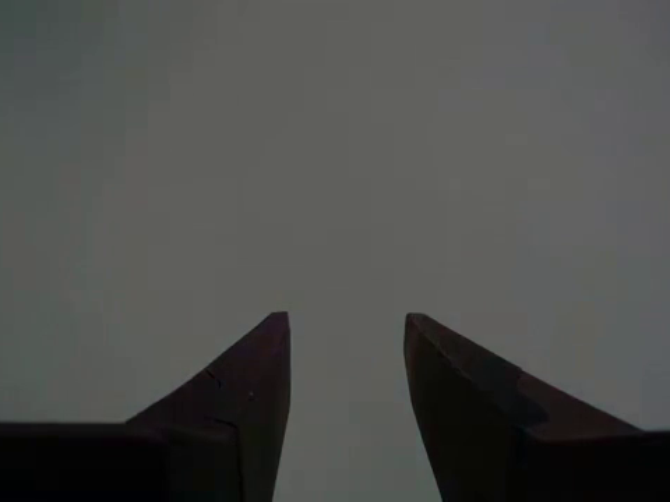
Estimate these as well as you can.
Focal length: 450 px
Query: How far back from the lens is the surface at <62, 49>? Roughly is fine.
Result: 252 millimetres, roughly.
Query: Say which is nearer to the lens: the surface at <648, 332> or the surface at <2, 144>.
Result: Looks like the surface at <2, 144>.
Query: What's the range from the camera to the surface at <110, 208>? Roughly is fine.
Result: About 260 millimetres.
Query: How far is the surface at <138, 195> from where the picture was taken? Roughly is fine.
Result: 261 millimetres from the camera.
